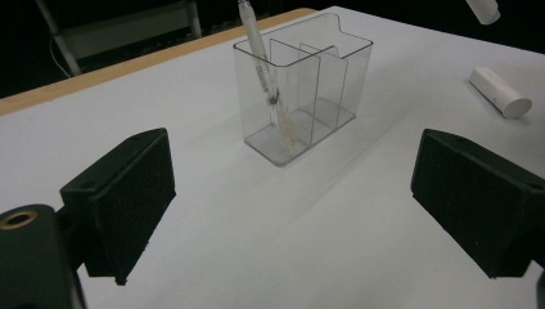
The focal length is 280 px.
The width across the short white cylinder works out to 3 centimeters.
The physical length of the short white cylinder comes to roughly 8 centimeters.
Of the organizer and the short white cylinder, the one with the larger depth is the short white cylinder.
